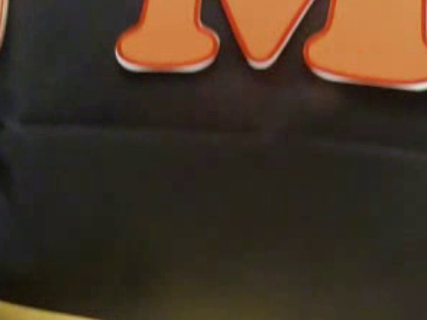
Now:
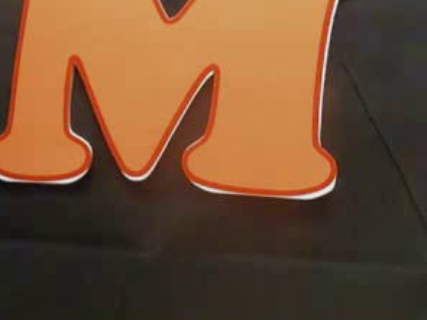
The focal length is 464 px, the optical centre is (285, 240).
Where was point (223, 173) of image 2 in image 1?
[341, 61]
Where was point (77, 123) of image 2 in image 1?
[206, 18]
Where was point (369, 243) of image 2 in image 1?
out of view
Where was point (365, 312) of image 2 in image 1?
out of view
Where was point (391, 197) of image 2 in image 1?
out of view
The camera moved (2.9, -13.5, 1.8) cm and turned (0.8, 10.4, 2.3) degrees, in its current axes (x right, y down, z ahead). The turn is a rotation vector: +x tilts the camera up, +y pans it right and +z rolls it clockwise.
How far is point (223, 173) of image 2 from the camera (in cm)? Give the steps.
Match in image 1: (341, 61)
Lens distortion: too large to triangulate
Depth ≈ 46.0 cm
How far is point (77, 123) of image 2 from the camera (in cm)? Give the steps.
Match in image 1: (206, 18)
Lens distortion: too large to triangulate
Depth ≈ 42.5 cm
